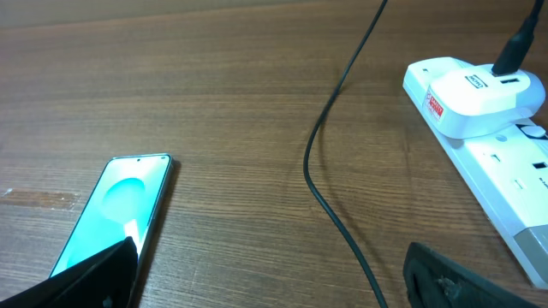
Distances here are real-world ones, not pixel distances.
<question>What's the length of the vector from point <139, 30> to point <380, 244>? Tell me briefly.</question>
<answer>About 19 inches.</answer>
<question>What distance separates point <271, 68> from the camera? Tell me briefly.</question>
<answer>The camera is 14 inches from point <271, 68>.</answer>
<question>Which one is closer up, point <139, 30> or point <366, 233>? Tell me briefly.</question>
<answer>The nearer one is point <366, 233>.</answer>
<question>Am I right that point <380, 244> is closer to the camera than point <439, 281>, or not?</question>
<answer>no</answer>
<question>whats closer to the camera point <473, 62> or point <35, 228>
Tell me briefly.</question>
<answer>Point <35, 228> is closest.</answer>
